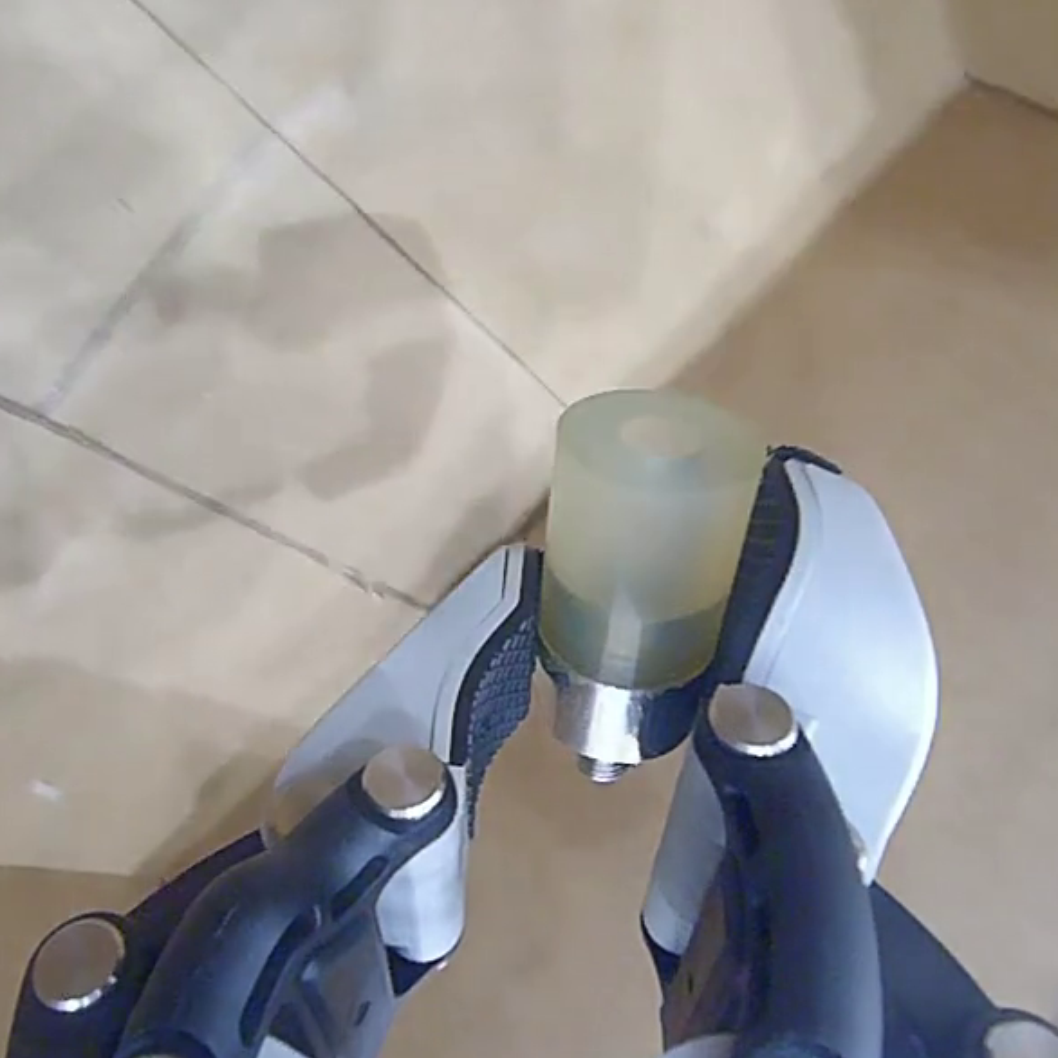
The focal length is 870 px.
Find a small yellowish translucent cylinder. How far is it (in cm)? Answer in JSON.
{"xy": [641, 533], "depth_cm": 9.9}
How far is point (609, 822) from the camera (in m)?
0.188
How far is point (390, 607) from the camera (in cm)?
22.0
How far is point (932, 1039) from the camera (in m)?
0.065
